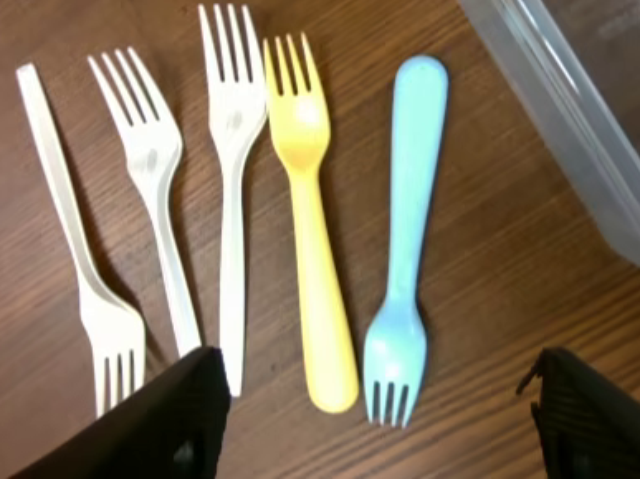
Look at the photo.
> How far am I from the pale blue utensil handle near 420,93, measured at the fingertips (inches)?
5.7
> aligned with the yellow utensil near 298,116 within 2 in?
yes
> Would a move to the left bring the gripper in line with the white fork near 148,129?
yes
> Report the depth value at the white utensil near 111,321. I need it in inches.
9.3
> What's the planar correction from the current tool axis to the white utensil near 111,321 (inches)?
left: 4.8, down: 3.4
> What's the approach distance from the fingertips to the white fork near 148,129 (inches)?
5.9
